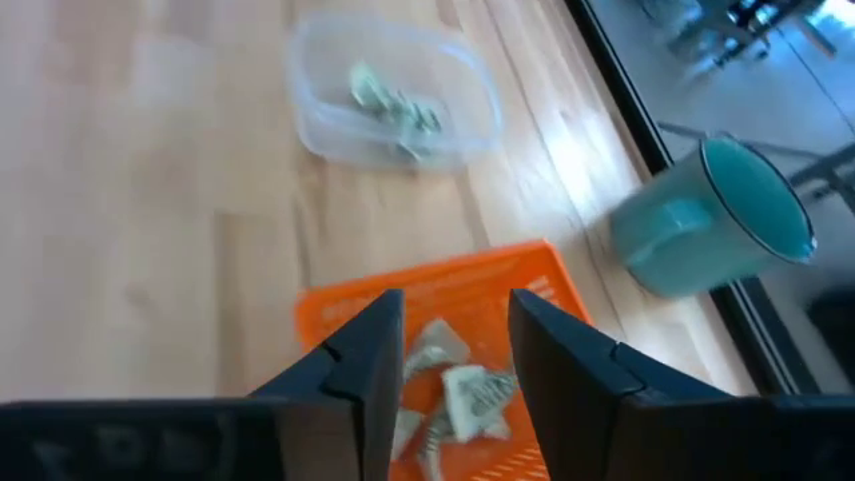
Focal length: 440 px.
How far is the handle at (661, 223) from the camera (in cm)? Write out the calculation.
True span ~ 2.2 cm
Edge pixels: (655, 210), (670, 240)
Span in pixels = sqrt((670 - 655)**2 + (240 - 210)**2) = 34 px
Distance = focal length * true span / span in pixels = 440 * 2.2 / 34 = 28.5 cm
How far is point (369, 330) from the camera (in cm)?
7.9
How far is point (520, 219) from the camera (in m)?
0.334
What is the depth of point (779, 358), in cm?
36.4
